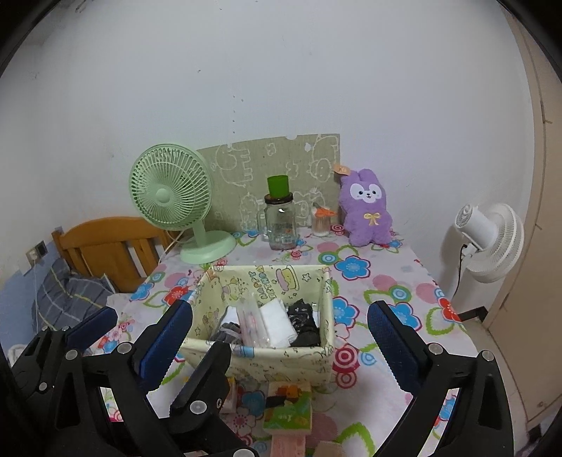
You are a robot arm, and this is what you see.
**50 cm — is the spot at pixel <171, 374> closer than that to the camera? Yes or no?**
yes

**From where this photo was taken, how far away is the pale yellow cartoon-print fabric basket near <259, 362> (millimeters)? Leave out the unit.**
217

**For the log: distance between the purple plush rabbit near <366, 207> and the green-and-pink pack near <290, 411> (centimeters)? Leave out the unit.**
48.3

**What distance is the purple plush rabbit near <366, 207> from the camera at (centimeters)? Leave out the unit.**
52.2

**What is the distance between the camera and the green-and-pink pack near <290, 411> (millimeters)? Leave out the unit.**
189

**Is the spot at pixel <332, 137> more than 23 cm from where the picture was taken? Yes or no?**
yes

